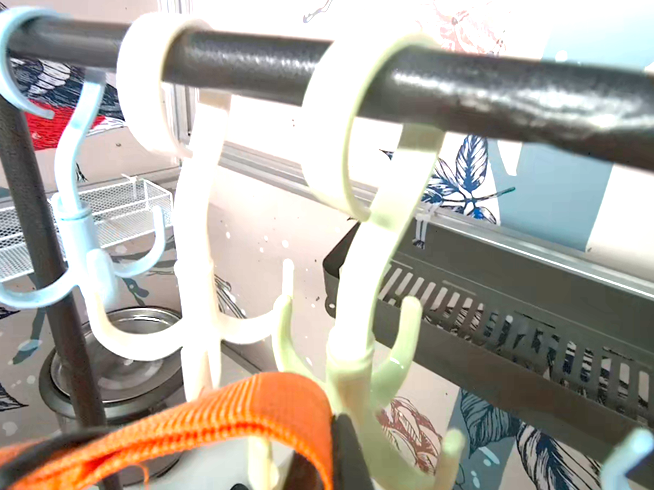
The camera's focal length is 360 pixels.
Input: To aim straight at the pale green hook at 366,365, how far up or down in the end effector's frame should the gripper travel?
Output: 2 mm up
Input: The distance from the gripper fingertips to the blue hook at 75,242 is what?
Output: 160 mm
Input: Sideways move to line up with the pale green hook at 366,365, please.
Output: 12 mm to the right
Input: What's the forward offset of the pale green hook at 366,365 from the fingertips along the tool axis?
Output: 20 mm
